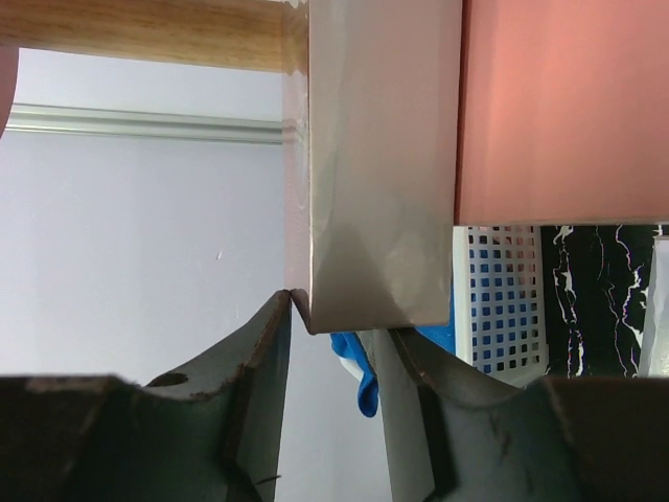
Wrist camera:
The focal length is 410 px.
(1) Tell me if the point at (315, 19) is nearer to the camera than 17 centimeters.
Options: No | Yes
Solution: Yes
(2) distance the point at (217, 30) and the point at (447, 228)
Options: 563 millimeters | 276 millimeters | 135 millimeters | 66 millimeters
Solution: 135 millimeters
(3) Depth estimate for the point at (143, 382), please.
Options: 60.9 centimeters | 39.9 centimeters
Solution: 60.9 centimeters
